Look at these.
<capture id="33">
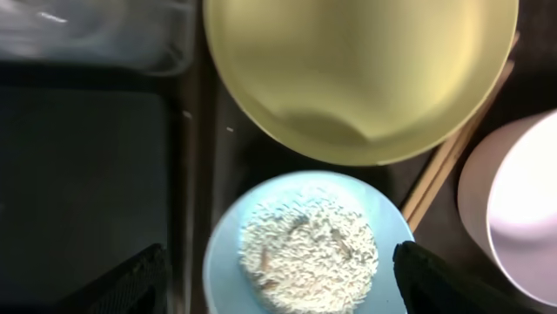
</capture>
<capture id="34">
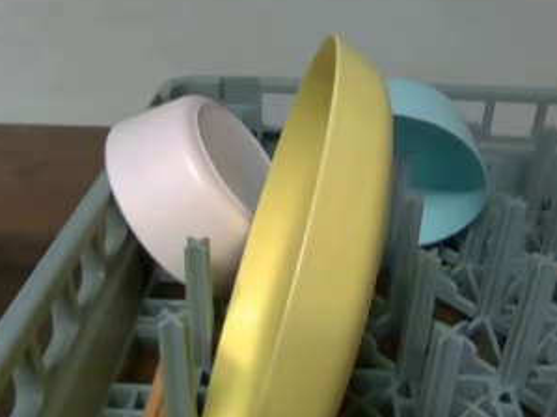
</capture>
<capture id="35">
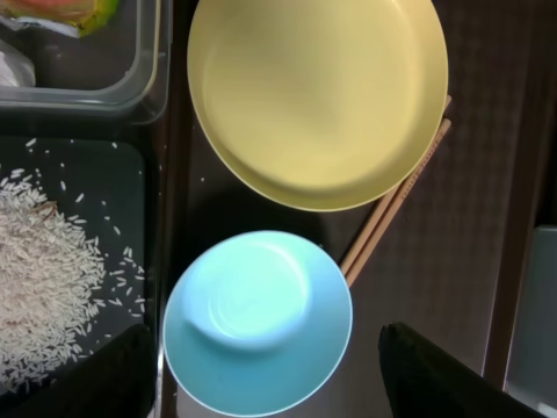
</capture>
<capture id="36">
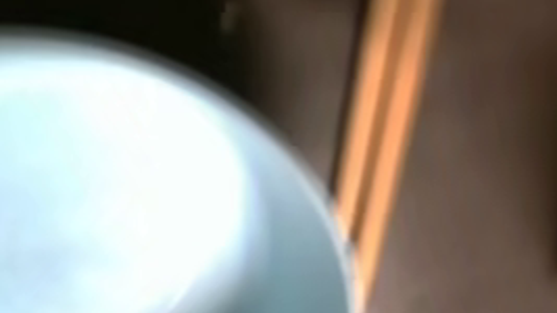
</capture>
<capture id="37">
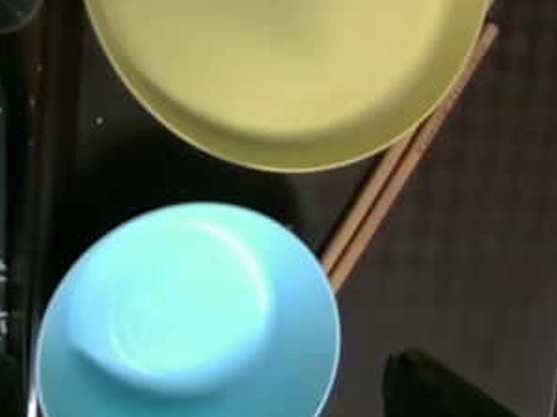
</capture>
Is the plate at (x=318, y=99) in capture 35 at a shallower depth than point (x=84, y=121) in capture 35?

No

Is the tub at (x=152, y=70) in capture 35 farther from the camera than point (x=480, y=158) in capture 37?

No

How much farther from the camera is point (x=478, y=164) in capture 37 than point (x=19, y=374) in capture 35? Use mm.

84

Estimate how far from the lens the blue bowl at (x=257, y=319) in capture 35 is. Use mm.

276

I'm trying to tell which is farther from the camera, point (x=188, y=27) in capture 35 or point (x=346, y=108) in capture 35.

point (x=346, y=108) in capture 35

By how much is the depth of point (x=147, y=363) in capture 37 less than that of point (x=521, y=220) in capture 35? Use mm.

61

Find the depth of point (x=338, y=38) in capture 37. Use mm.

278

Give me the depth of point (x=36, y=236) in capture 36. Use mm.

166

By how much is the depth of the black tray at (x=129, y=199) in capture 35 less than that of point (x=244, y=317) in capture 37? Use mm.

42

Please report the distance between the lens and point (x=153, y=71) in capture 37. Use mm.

250

